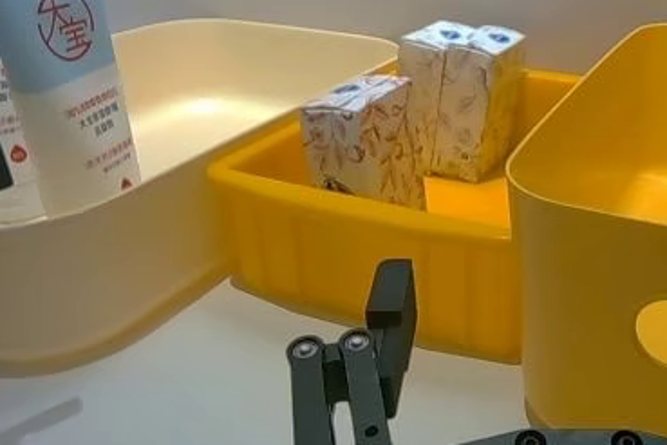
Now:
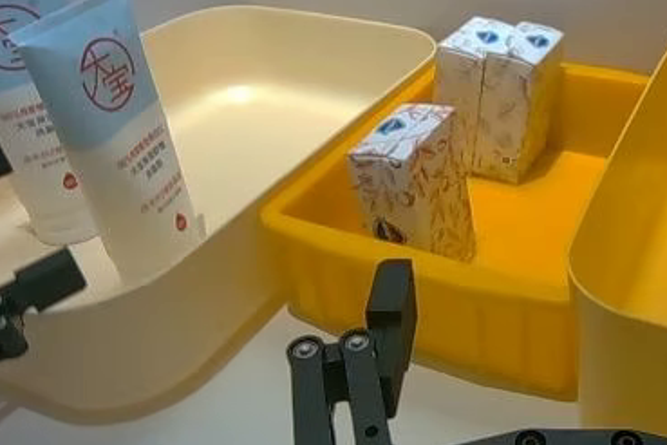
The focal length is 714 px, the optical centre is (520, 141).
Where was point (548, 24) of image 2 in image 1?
[510, 27]
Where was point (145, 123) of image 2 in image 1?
[99, 81]
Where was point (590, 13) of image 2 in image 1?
[551, 19]
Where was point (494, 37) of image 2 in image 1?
[457, 34]
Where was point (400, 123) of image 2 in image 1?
[355, 87]
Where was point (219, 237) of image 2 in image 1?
[161, 183]
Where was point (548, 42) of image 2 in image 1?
[509, 40]
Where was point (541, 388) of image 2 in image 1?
[486, 352]
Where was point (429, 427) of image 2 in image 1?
hidden
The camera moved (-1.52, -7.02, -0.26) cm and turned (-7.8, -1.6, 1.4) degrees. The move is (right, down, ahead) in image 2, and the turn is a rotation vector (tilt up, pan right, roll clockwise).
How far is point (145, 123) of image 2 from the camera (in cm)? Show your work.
Match in image 1: (99, 81)
Lens distortion: small
With the camera's turn undone = (99, 81) rotated by (7.8, 1.6, -1.4) degrees = (115, -7)
Parallax in y = -7 - 123 = -130 px
Pixels from centre = -7 - 141 = -148 px
Depth = (focal length · move down - pixels from centre · move ahead) / parallax = (714 · (-7.02) - (-148) · (-0.26)) / (-130) = (-5012.28 - 38.48) / (-130) = -5050.76 / (-130) = 38.9 cm
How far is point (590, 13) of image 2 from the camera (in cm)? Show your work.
Match in image 1: (551, 19)
Lens distortion: small
With the camera's turn undone = (551, 19) rotated by (7.8, 1.6, -1.4) degrees = (568, -85)
Parallax in y = -85 - 13 = -98 px
Pixels from centre = -85 - 141 = -226 px
Depth = (focal length · move down - pixels from centre · move ahead) / parallax = (714 · (-7.02) - (-226) · (-0.26)) / (-98) = (-5012.28 - 58.76) / (-98) = -5071.04 / (-98) = 51.7 cm
